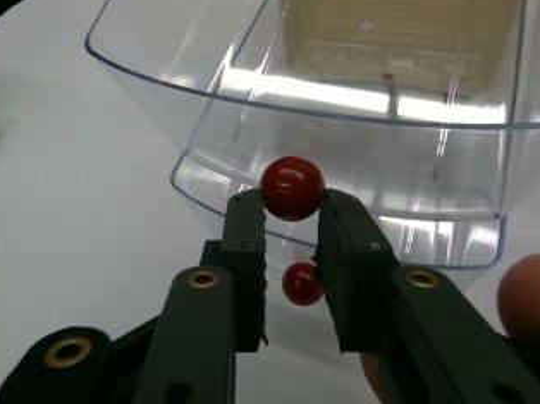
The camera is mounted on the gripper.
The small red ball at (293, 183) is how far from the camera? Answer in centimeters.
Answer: The small red ball at (293, 183) is at a depth of 10.9 cm.
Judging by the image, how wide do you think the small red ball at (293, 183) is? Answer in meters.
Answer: The small red ball at (293, 183) is roughly 0.019 m across.
